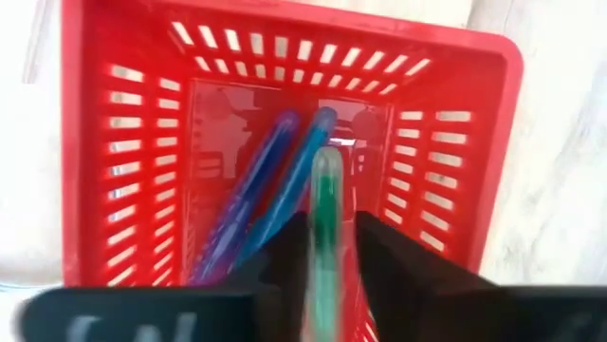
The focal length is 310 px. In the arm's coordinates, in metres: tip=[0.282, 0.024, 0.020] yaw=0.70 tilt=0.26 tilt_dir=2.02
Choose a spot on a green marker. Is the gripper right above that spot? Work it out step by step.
Green marker: pixel (332, 221)
Where the gripper would land: (334, 227)
Gap right in the image ~ 0.000 m
Gap up in the image ~ 0.003 m
Image right, in the arm's axes = (cos(yaw), sin(yaw)) = (cos(0.70), sin(0.70)) = (0.765, 0.644)
Image up, in the arm's axes = (-sin(yaw), cos(yaw)) = (-0.644, 0.765)
Move = gap right * image right + gap up * image up = 0.000 * (0.765, 0.644) + 0.003 * (-0.644, 0.765) = (-0.002, 0.002) m
Goal = tip + move = (0.282, 0.024) + (-0.002, 0.002) = (0.280, 0.026) m
Length of the move = sqrt((-0.002)**2 + 0.002**2) = 0.003 m
Lined up (within 0.02 m)? 0.003 < 0.02, so yes
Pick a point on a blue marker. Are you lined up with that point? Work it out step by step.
Blue marker: pixel (291, 190)
Where the gripper would land: (334, 227)
Gap right in the image ~ -0.014 m
Gap up in the image ~ 0.011 m
Image right, in the arm's axes = (cos(yaw), sin(yaw)) = (cos(0.70), sin(0.70)) = (0.765, 0.644)
Image up, in the arm's axes = (-sin(yaw), cos(yaw)) = (-0.644, 0.765)
Move = gap right * image right + gap up * image up = -0.014 * (0.765, 0.644) + 0.011 * (-0.644, 0.765) = (-0.018, -0.001) m
Goal = tip + move = (0.282, 0.024) + (-0.018, -0.001) = (0.264, 0.023) m
Length of the move = sqrt((-0.018)**2 + (-0.001)**2) = 0.018 m
Lined up (within 0.02 m)? 0.018 < 0.02, so yes
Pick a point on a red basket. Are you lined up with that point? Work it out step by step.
Red basket: pixel (418, 81)
Where the gripper would land: (334, 227)
Gap right in the image ~ 0.028 m
Gap up in the image ~ 0.051 m
Image right, in the arm's axes = (cos(yaw), sin(yaw)) = (cos(0.70), sin(0.70)) = (0.765, 0.644)
Image up, in the arm's axes = (-sin(yaw), cos(yaw)) = (-0.644, 0.765)
Move = gap right * image right + gap up * image up = 0.028 * (0.765, 0.644) + 0.051 * (-0.644, 0.765) = (-0.011, 0.057) m
Goal = tip + move = (0.282, 0.024) + (-0.011, 0.057) = (0.271, 0.081) m
Length of the move = sqrt((-0.011)**2 + 0.057**2) = 0.058 m
Lined up (within 0.02 m)? 0.058 >= 0.02, so no
